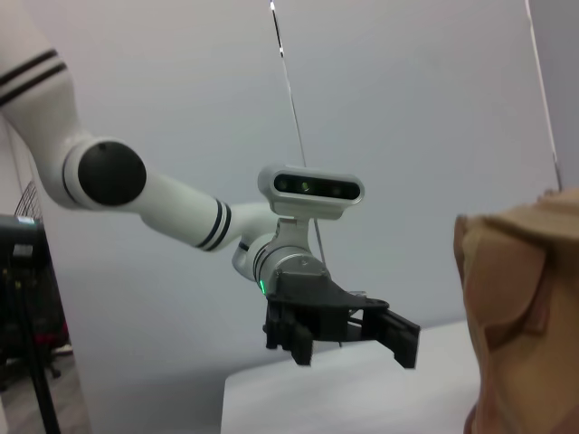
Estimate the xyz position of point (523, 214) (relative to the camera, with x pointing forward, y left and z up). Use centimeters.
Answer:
(42.1, -17.3, 0.3)

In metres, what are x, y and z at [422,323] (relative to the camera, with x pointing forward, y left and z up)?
(0.897, -0.207, -0.171)

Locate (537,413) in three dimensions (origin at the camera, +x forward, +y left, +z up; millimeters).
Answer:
(379, -166, -134)

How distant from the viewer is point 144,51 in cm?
84.3

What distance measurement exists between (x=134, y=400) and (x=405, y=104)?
62.4 centimetres

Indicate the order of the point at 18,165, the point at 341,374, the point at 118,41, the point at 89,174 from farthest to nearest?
the point at 18,165, the point at 118,41, the point at 341,374, the point at 89,174

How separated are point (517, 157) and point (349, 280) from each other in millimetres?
339

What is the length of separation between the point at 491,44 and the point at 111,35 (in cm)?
59.4

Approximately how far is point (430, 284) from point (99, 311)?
520 millimetres

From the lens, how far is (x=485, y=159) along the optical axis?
894mm

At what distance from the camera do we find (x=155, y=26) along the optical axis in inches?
33.19

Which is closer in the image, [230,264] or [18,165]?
[230,264]

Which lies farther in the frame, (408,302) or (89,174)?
(408,302)

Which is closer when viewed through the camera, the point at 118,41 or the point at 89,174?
the point at 89,174

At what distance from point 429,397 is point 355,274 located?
302 millimetres

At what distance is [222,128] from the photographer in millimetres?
858

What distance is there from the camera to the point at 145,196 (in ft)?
1.76

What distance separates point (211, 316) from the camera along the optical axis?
84.2 centimetres

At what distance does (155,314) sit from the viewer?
2.736 feet

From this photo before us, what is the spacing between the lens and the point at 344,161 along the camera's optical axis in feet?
2.88

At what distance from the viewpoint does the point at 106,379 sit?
83.1 centimetres

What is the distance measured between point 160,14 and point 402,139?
0.42 meters

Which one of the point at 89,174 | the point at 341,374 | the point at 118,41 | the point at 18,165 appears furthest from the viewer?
the point at 18,165
